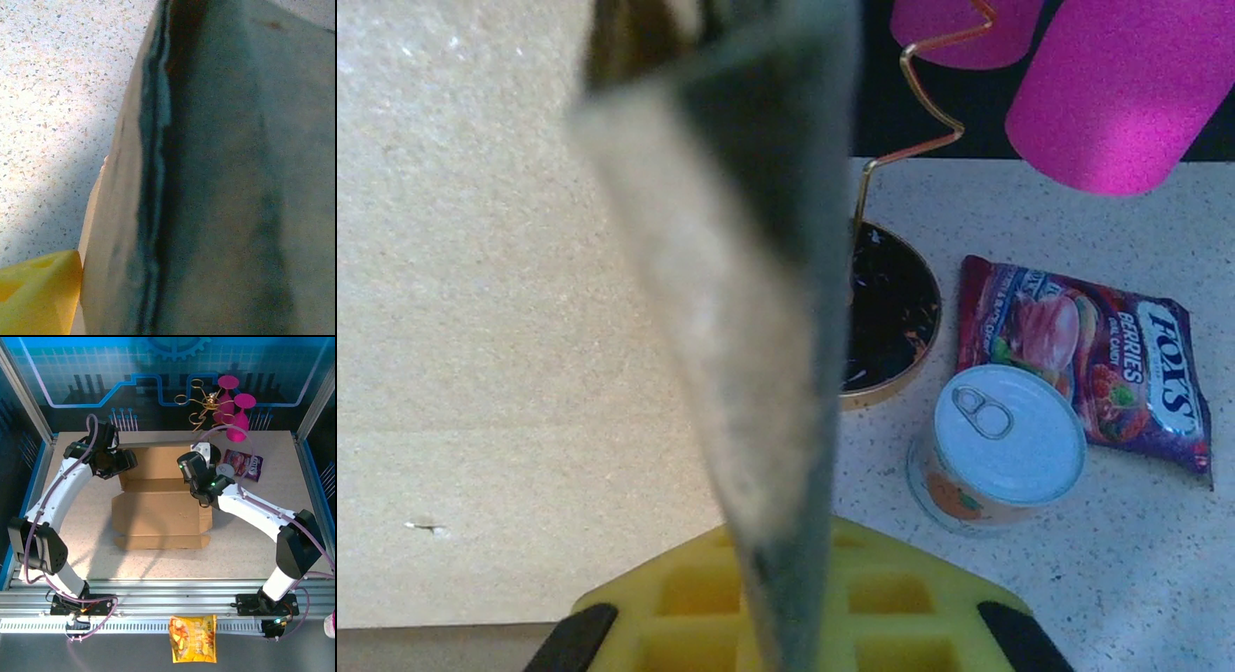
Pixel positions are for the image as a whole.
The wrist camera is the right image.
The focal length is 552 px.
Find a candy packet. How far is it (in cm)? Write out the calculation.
Location: (1094, 358)
Opposite edges: (959, 317), (1201, 394)
Size in pixels = sqrt((1201 - 959)**2 + (394 - 317)**2) = 254 px
Physical size ~ 15.2 cm
Depth = focal length * physical size / size in pixels = 552 * 15.2 / 254 = 33.0 cm
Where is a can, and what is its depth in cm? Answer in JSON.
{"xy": [1008, 448], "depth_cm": 26.6}
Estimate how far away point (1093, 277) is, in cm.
41.1
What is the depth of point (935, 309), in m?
0.361
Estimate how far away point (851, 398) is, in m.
0.326
